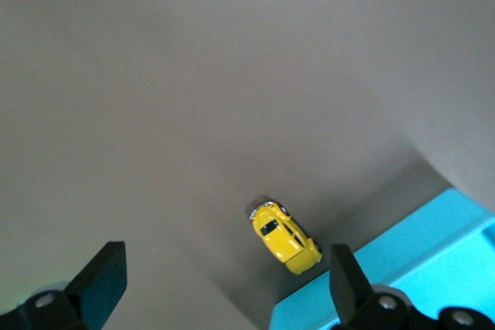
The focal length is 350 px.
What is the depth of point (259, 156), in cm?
44.8
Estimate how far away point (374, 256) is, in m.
0.421
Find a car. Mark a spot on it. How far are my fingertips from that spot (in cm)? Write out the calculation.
Where the fingertips would meet: pixel (231, 251), depth: about 16.4 cm
Car: pixel (284, 237), depth: about 43.1 cm
Ahead = object depth - fingertip depth = 43.1 - 16.4 = 26.7 cm
Right of the fingertips: about 4.9 cm
Down from the fingertips: about 8.0 cm
Straight-line distance = sqrt(ahead^2 + right^2 + down^2) = sqrt(26.7^2 + 4.9^2 + 8.0^2) = 28.3 cm
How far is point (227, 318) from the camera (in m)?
0.512
